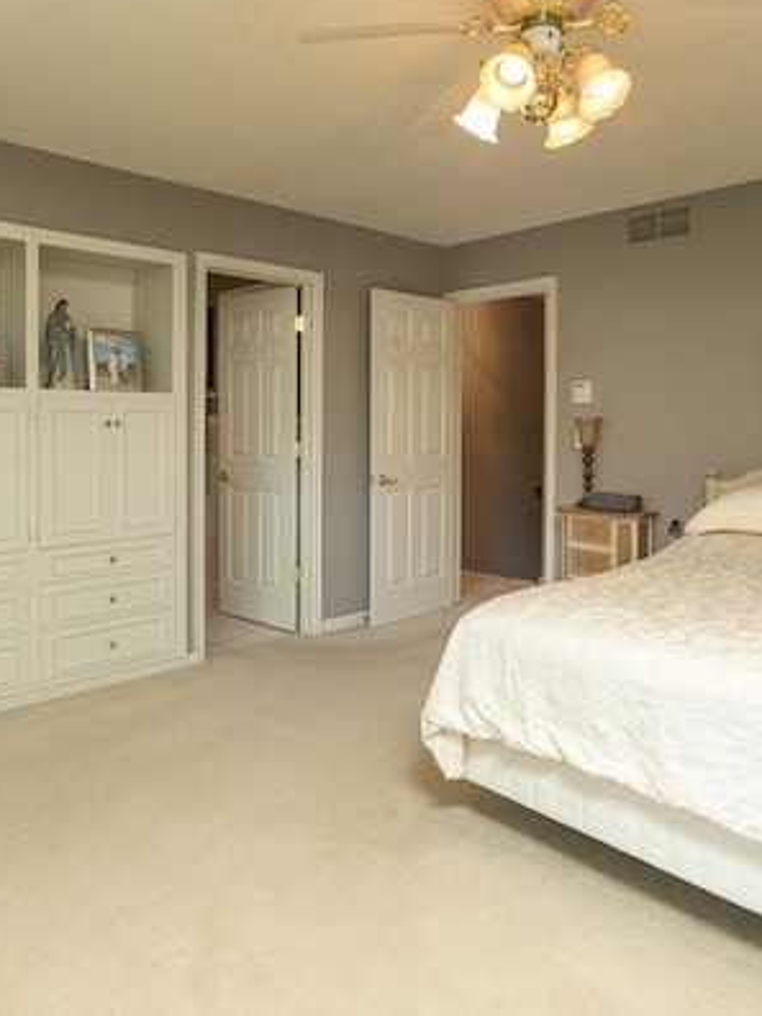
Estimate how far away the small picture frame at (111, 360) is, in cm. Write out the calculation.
Opposite edges: (113, 329), (113, 391)
Real span ≈ 31.1 cm
Apparent span = 391 - 329 = 62 px
Focal length ≈ 770 px
Depth = focal length * real span / apparent span = 770 * 31.1 / 62 = 386.2 cm
